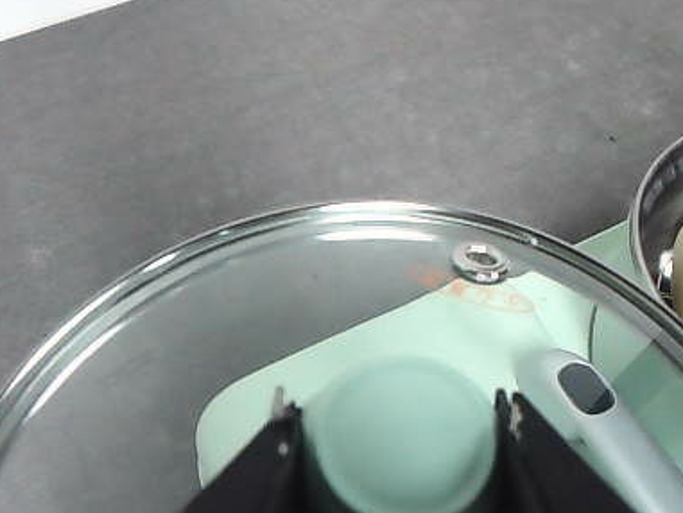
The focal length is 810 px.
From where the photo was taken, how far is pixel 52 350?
0.169 metres

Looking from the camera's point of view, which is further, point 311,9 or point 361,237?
point 311,9

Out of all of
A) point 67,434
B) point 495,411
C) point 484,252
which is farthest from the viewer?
point 484,252

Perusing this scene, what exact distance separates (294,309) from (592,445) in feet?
0.237

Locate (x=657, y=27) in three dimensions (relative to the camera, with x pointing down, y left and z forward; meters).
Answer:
(-0.172, -0.237, 0.593)

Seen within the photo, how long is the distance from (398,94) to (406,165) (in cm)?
6.6

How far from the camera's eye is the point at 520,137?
21.27 inches

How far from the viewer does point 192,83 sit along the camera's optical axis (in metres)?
0.580

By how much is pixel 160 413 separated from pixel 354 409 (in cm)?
7.6

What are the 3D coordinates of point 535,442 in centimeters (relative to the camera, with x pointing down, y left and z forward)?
(2.3, -2.4, 10.2)

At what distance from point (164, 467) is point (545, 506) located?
105 mm

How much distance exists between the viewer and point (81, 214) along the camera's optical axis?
520 mm

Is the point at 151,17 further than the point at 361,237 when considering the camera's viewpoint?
Yes

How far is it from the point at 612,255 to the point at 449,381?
30.5 centimetres

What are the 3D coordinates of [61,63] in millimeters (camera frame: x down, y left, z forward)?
(-138, 198, 595)

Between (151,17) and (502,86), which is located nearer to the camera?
(502,86)

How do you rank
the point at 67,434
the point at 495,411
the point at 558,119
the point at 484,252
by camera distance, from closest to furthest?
the point at 495,411
the point at 67,434
the point at 484,252
the point at 558,119

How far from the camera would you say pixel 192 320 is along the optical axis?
0.594 feet

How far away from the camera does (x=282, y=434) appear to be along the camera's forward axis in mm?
109

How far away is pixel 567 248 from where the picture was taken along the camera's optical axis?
0.606 ft

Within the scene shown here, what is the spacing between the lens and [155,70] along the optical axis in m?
0.588

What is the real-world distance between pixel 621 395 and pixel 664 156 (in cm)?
18.9

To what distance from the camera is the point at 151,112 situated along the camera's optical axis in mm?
566
